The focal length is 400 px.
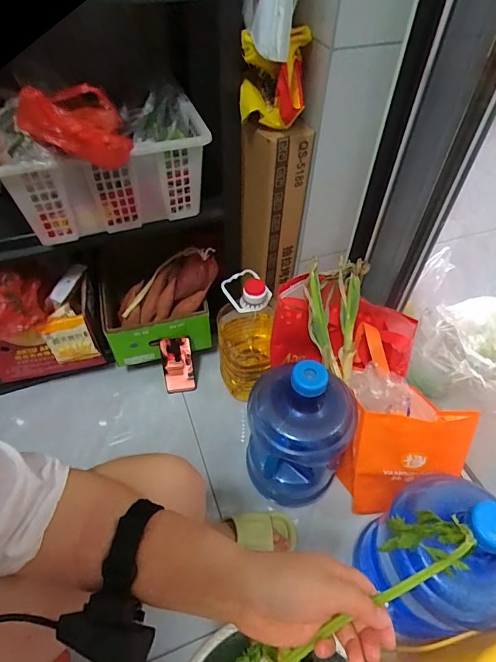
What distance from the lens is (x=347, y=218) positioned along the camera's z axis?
87.6 centimetres

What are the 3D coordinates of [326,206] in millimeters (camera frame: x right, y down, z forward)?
(167, -263, 841)

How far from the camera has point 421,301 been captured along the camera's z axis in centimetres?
122.7

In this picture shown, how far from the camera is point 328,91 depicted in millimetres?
667

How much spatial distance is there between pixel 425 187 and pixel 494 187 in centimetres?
95.3

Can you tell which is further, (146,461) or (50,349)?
(50,349)

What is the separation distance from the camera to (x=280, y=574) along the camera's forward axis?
11.94 inches

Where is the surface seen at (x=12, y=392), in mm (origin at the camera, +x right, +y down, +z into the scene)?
(-628, 163, 1061)

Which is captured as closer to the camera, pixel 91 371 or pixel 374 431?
pixel 374 431

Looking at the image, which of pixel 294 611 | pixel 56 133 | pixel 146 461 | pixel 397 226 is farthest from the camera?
pixel 397 226

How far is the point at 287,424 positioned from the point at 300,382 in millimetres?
95

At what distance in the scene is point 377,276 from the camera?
958 mm

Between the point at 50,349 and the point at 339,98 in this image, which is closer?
the point at 339,98

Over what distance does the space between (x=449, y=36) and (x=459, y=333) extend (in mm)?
761

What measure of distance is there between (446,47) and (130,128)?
534 millimetres

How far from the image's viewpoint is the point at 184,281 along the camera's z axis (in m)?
0.94

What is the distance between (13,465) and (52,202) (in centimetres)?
51.2

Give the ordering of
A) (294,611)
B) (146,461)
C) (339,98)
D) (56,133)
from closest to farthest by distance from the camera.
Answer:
(294,611) → (146,461) → (56,133) → (339,98)

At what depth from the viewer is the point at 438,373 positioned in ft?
3.52

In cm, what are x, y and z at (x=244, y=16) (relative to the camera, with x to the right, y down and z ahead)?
(-0.5, -52.6, 66.5)

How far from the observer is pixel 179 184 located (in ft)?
2.44

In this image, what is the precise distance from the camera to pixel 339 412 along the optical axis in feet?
2.22

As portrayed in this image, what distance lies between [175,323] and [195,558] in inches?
26.81
